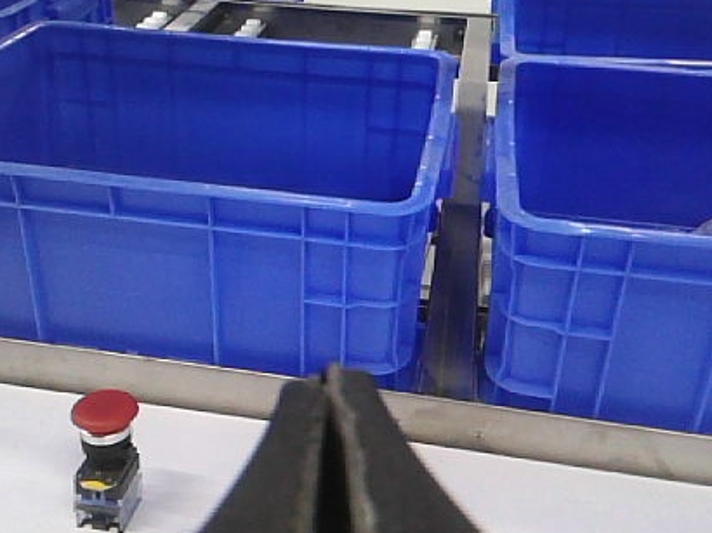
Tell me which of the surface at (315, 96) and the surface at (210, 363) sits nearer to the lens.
It's the surface at (210, 363).
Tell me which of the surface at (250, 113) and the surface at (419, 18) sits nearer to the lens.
It's the surface at (250, 113).
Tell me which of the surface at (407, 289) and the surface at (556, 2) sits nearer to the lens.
It's the surface at (407, 289).
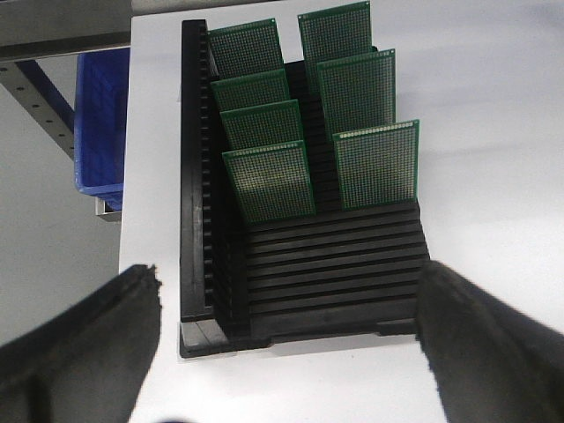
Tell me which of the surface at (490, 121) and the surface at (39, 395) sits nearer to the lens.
It's the surface at (39, 395).
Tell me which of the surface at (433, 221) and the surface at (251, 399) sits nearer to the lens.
It's the surface at (251, 399).
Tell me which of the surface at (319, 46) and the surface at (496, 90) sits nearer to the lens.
It's the surface at (319, 46).
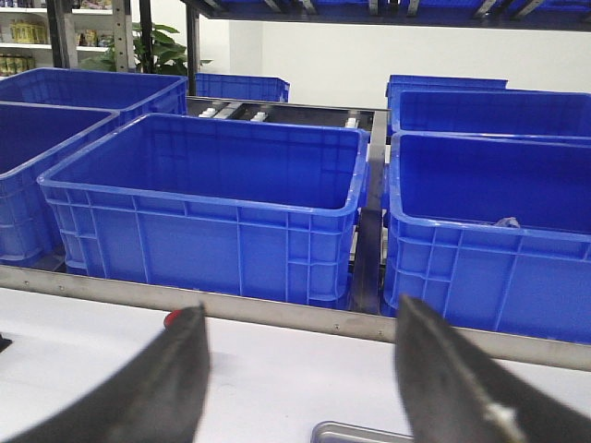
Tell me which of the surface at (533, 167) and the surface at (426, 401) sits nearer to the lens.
It's the surface at (426, 401).
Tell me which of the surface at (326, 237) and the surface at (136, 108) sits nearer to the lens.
It's the surface at (326, 237).
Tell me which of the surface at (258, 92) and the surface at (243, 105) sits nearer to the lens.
It's the surface at (243, 105).
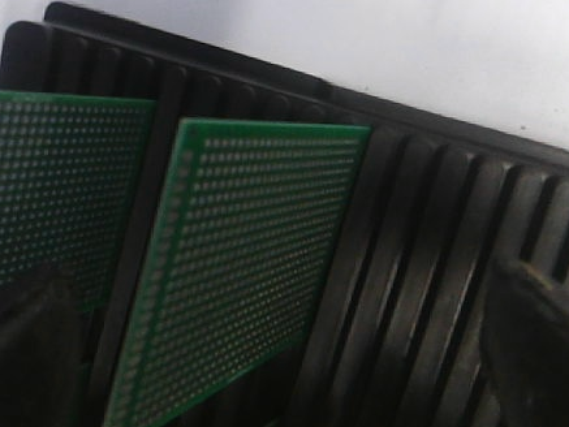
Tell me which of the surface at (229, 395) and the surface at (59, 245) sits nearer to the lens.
It's the surface at (59, 245).
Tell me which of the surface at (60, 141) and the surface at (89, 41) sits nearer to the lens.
It's the surface at (60, 141).
